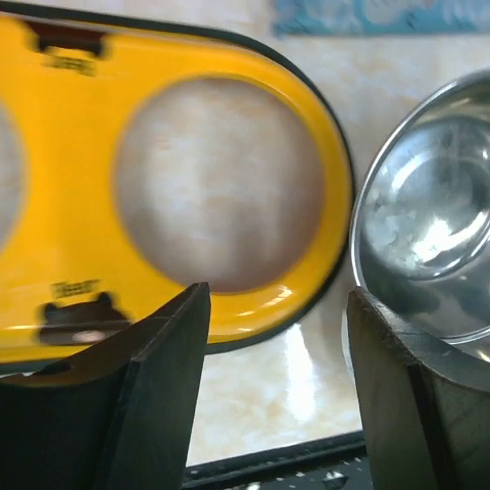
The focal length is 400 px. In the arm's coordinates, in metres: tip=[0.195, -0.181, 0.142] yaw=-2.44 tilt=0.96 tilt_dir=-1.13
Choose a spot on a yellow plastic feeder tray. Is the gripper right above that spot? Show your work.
Yellow plastic feeder tray: pixel (67, 74)
Spot straight below the gripper: (212, 280)
Error right in the picture ≈ -0.084 m
Error up in the picture ≈ 0.109 m
Picture right, in the arm's axes = (cos(yaw), sin(yaw)) = (cos(-2.44), sin(-2.44)) = (-0.764, -0.645)
Picture up, in the arm's axes = (-sin(yaw), cos(yaw)) = (0.645, -0.764)
Move = error right × picture right + error up × picture up = -0.084 × (-0.764, -0.645) + 0.109 × (0.645, -0.764) = (0.134, -0.029) m
New position = tip + move = (0.195, -0.181) + (0.134, -0.029) = (0.329, -0.210) m
Length of the move = √(0.134² + (-0.029)²) = 0.137 m
Lined up (within 0.02 m)? 0.137 ≥ 0.02, so no
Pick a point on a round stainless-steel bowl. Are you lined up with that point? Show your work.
Round stainless-steel bowl: pixel (450, 249)
Spot straight below the gripper: (212, 280)
Error right in the picture ≈ 0.131 m
Error up in the picture ≈ 0.020 m
Picture right, in the arm's axes = (cos(yaw), sin(yaw)) = (cos(-2.44), sin(-2.44)) = (-0.764, -0.645)
Picture up, in the arm's axes = (-sin(yaw), cos(yaw)) = (0.645, -0.764)
Move = error right × picture right + error up × picture up = 0.131 × (-0.764, -0.645) + 0.020 × (0.645, -0.764) = (-0.087, -0.100) m
New position = tip + move = (0.195, -0.181) + (-0.087, -0.100) = (0.108, -0.281) m
Length of the move = √((-0.087)² + (-0.100)²) = 0.133 m
Lined up (within 0.02 m)? 0.133 ≥ 0.02, so no
